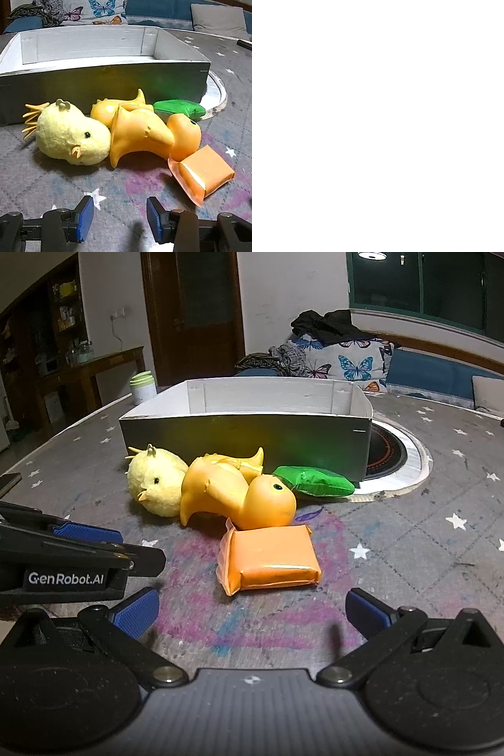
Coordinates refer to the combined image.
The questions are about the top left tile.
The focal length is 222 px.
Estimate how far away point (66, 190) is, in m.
0.20
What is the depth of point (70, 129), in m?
0.19
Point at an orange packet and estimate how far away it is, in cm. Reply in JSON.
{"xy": [204, 173], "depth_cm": 19.6}
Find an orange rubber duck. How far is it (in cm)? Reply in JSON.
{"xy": [143, 132], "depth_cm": 19.7}
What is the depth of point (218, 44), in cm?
59.9
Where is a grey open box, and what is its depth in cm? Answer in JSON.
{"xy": [101, 78], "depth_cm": 24.3}
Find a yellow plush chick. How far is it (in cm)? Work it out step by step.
Position in the image: (72, 138)
Edge pixels: (49, 157), (80, 109)
Size in pixels = sqrt((80 - 49)^2 + (157 - 109)^2) = 57 px
Actual size: about 5.3 cm
Depth = focal length * actual size / size in pixels = 222 * 5.3 / 57 = 20.6 cm
